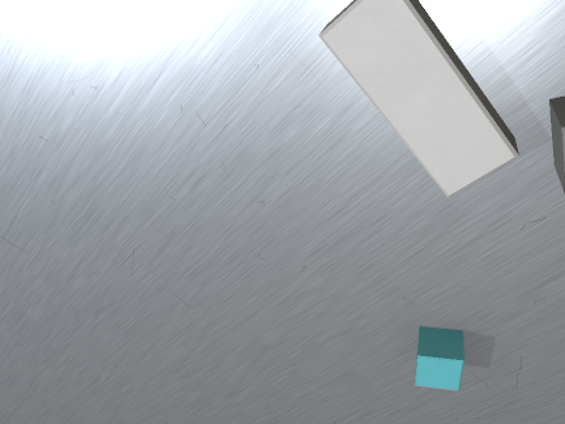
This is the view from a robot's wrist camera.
Depth of the cube at pixel (440, 358) from the viewer? Approximately 0.275 m.
depth from camera for point (544, 81) Approximately 0.213 m.
How far would I have to move to get from the cube at pixel (440, 358) to the block at pixel (419, 84) in a straight line? Approximately 0.151 m.
Depth to the block at pixel (419, 84), please. Approximately 0.205 m.
Which is closer to where the photo was taken from, point (188, 219) or point (150, 33)? Point (150, 33).
